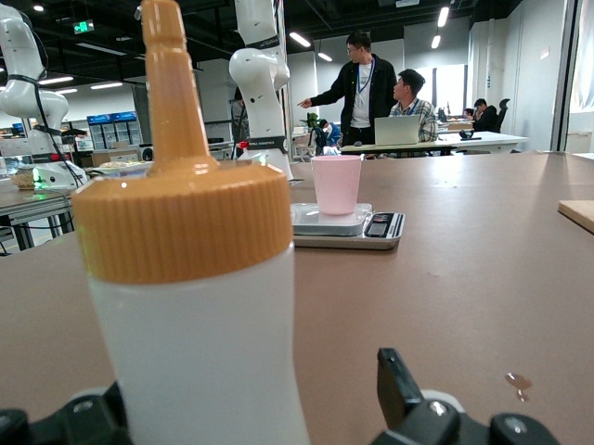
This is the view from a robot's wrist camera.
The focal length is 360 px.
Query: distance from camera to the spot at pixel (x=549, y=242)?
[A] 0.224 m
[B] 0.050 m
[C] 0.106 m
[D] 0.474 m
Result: [D]
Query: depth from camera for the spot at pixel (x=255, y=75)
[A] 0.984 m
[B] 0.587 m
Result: [A]
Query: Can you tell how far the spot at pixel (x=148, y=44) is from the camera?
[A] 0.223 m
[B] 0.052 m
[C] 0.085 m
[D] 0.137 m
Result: [C]
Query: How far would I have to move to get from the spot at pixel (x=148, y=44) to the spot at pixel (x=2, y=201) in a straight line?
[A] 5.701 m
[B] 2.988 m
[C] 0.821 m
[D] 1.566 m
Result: [D]
